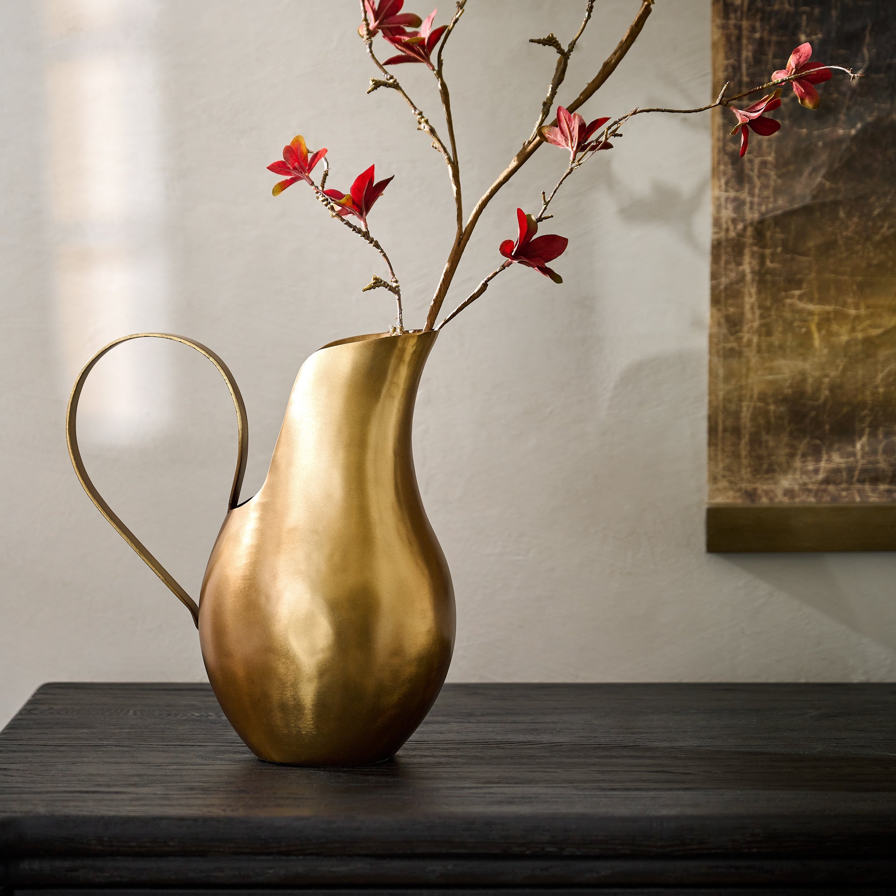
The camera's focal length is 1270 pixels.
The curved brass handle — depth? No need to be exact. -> The camera is separated from the curved brass handle by 1.0 meters.
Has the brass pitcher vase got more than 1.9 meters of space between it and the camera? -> No
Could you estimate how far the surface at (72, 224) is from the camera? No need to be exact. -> In camera coordinates, the surface at (72, 224) has a depth of 1.2 meters.
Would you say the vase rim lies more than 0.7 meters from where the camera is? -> Yes
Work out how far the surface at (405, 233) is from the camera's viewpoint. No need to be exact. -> The depth of the surface at (405, 233) is 1.2 meters.
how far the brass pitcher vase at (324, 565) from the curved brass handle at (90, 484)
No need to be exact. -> The distance of the brass pitcher vase at (324, 565) from the curved brass handle at (90, 484) is about 0.2 meters.
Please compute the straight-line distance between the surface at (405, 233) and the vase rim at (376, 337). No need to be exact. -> Straight-line distance, the surface at (405, 233) to the vase rim at (376, 337): 0.3 meters.
